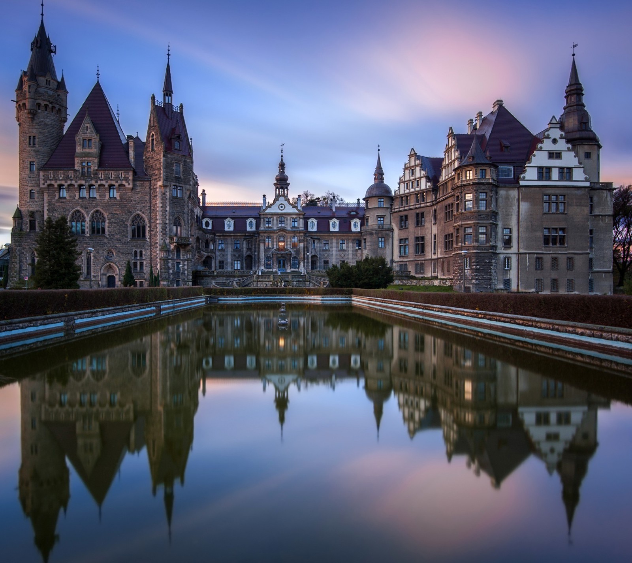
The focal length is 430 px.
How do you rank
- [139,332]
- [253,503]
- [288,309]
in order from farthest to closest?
[288,309] → [139,332] → [253,503]

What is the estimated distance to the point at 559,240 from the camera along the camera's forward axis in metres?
37.9

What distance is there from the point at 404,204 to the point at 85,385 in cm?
4436

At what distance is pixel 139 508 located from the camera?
4.49 m

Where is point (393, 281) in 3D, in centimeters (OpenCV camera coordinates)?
(839, -4, 4688)

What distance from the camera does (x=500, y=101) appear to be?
42594mm

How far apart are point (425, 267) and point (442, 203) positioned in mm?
7449

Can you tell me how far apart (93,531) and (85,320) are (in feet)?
54.6

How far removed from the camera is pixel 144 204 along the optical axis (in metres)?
49.1

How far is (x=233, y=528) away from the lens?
13.5 feet

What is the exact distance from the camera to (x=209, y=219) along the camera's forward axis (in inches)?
2653

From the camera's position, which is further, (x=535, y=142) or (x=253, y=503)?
(x=535, y=142)

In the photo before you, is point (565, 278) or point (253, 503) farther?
point (565, 278)

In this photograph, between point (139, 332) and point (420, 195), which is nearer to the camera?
point (139, 332)

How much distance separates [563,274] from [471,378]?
3328cm

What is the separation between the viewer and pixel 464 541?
12.9ft

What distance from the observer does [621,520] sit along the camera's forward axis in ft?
14.0

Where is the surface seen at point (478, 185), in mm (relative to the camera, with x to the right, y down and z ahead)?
(14106, -8275, 37531)

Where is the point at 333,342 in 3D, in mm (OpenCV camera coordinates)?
(663, 2245, 16000)

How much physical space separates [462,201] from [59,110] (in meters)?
45.1

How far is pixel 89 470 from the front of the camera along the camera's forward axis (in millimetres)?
5305

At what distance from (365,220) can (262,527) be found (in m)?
50.7

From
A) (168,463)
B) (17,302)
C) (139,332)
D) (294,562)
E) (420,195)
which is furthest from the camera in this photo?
(420,195)
